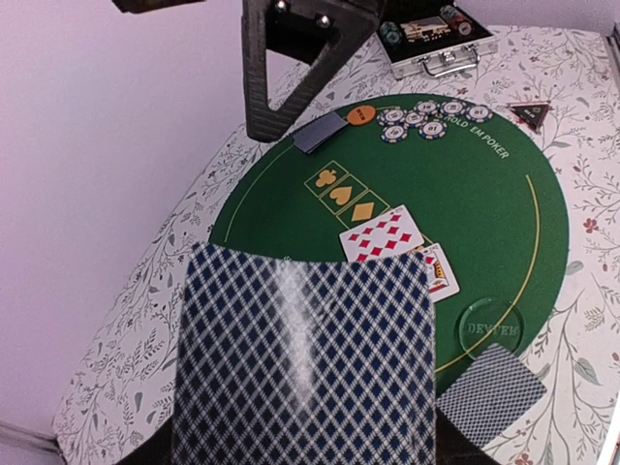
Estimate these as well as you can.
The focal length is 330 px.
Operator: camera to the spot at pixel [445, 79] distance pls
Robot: Roughly 47.9 centimeters.
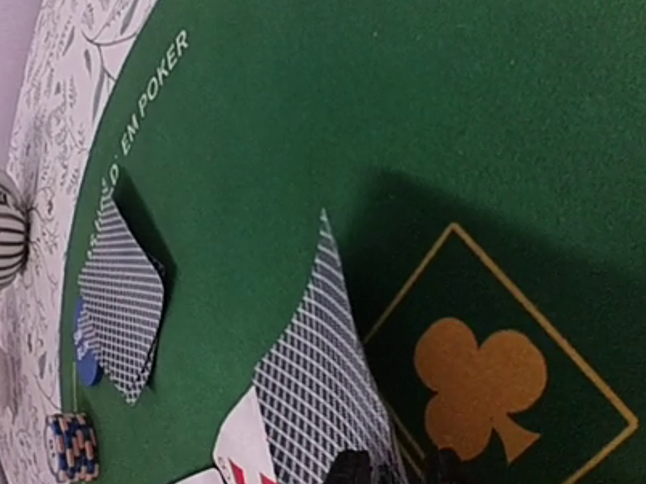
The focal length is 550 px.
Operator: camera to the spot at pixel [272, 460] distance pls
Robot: Roughly 14.1 centimeters.
